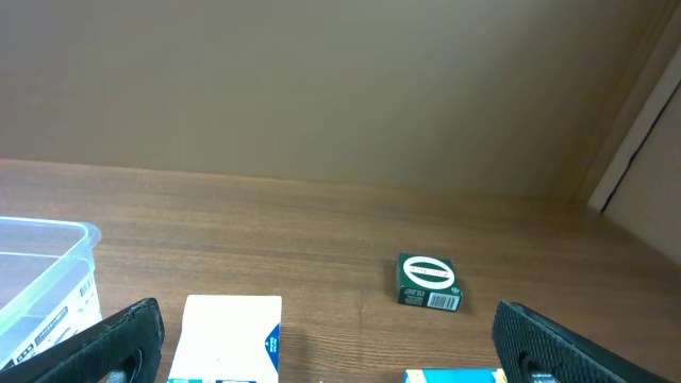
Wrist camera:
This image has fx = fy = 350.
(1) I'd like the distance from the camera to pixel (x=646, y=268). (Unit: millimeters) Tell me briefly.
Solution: The range from the camera to pixel (x=646, y=268) is 488 millimeters.
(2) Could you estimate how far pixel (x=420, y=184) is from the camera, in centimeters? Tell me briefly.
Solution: The distance between the lens and pixel (x=420, y=184) is 63.2 centimeters.
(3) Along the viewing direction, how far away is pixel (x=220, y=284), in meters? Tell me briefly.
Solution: Pixel (x=220, y=284) sits 0.372 meters from the camera.
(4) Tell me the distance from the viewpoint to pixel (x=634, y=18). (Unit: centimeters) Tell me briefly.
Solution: The z-distance from the camera to pixel (x=634, y=18) is 51.9 centimeters.
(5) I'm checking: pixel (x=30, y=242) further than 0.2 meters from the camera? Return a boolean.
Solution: true
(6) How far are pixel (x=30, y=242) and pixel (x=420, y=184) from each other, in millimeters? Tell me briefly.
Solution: The Euclidean distance from pixel (x=30, y=242) to pixel (x=420, y=184) measures 538 millimeters.
